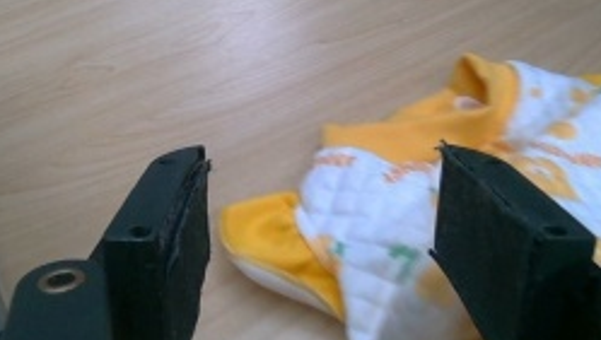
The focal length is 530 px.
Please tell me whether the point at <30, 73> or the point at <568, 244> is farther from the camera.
The point at <30, 73>.
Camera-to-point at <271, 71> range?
30.1 cm.
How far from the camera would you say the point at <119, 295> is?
7.2 cm.
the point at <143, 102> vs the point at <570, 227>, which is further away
The point at <143, 102>.
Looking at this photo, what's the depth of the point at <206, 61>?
30.4 cm.
